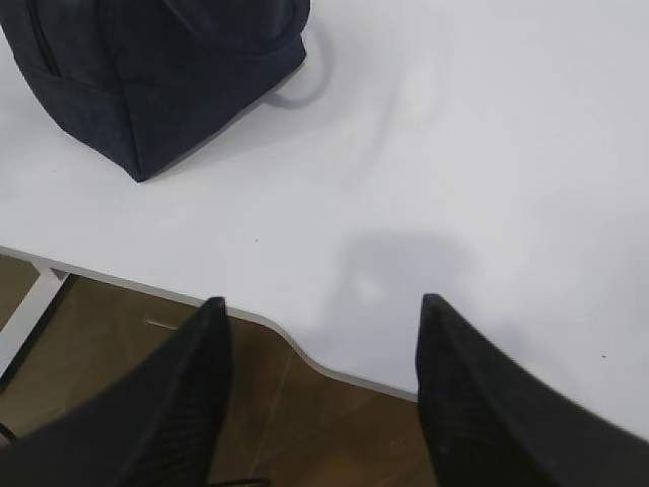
Question: Estimate the distance between the camera and pixel <187, 422>.
Answer: Around 85 millimeters.

Question: Who is nearer to the camera, pixel <480, 369> or pixel <383, 374>?
Answer: Pixel <480, 369>.

Question: Which is further into the scene, pixel <332, 346> or pixel <284, 408>?
Answer: Pixel <284, 408>.

Question: What's the camera's distance to pixel <562, 357>?
Answer: Around 358 millimeters.

Question: What's the z-distance of the curved cutout at pixel <304, 355> from the camera?
Answer: Around 354 millimeters.

Question: Estimate the distance between the camera and pixel <267, 89>.
Answer: Around 498 millimeters.

Question: What's the distance between pixel <332, 346> and the curved cutout at pixel <304, 355>?
Answer: Around 20 millimeters.

